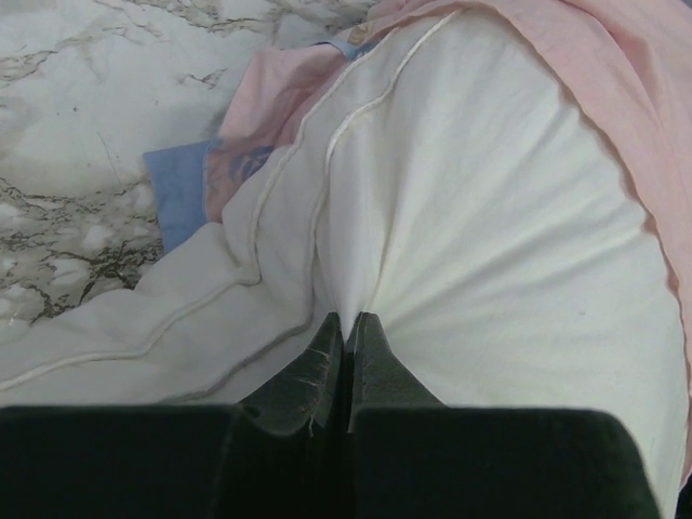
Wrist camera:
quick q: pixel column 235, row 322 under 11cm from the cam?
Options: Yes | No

No

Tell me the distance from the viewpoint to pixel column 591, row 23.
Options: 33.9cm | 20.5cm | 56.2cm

20.5cm

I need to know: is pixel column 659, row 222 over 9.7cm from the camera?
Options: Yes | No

Yes

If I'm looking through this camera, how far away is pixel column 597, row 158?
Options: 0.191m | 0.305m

0.191m

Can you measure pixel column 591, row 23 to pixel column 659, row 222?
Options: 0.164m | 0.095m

0.095m

